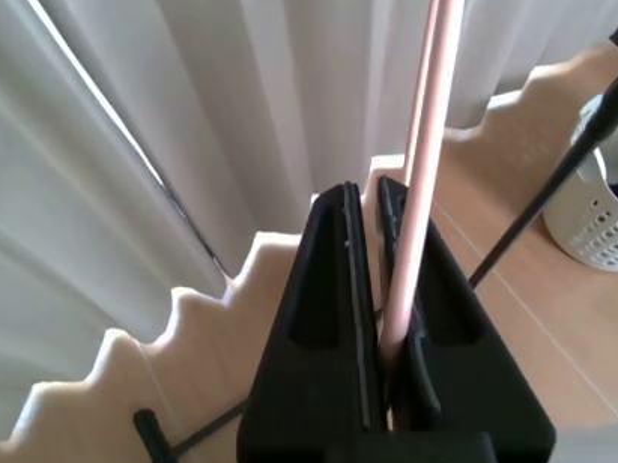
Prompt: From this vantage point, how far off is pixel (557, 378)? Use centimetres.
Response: Approximately 112.0cm.

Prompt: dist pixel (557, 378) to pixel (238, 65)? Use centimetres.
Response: Approximately 98.6cm.

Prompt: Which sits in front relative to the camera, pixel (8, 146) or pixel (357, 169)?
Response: Pixel (8, 146).

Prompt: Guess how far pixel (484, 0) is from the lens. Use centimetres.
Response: Approximately 96.4cm.

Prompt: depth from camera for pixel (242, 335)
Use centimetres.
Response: Approximately 121.1cm.

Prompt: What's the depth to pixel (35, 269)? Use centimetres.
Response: Approximately 78.5cm.

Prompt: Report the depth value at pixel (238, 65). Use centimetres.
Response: Approximately 68.9cm.

